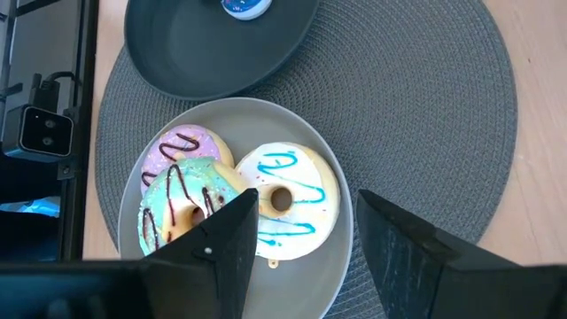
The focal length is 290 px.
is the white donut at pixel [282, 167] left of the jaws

Yes.

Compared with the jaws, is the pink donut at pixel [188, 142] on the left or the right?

Left.

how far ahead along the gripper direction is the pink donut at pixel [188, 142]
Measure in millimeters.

119 millimeters.

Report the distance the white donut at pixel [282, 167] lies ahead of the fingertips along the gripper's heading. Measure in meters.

0.089 meters.

